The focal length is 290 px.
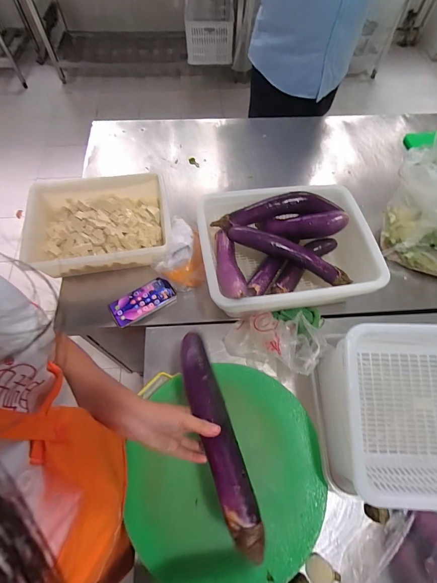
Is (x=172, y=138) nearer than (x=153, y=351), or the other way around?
(x=153, y=351)

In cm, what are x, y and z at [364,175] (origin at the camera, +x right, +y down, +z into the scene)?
(50.2, -40.0, 101.4)

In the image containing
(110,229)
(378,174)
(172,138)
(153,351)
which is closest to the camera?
(153,351)

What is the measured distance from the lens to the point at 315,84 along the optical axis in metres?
1.118

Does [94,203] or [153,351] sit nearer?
[153,351]

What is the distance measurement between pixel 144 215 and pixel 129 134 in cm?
46.3

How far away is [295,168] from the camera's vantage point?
39.66 inches

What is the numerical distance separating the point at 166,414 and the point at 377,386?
395 millimetres

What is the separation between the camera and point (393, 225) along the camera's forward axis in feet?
2.674

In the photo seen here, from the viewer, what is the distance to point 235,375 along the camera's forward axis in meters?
0.617

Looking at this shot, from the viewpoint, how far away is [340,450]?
1.833 ft

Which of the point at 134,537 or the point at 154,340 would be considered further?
the point at 154,340

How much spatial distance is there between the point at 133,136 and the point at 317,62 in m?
0.712

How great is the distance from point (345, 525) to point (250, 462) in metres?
0.217

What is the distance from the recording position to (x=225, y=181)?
3.189 feet

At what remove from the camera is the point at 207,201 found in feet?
2.408

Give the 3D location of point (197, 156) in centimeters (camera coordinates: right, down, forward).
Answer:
(-7.3, -47.0, 102.7)

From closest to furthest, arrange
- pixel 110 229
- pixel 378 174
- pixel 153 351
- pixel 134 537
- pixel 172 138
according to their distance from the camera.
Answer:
pixel 134 537 < pixel 153 351 < pixel 110 229 < pixel 378 174 < pixel 172 138

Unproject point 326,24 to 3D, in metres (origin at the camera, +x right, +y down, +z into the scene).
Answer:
(0.346, -0.852, 0.938)

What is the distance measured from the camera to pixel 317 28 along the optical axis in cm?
96.6

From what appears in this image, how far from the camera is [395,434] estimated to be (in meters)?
0.535

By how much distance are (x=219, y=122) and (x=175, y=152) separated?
23.1cm

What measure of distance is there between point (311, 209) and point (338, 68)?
744 millimetres
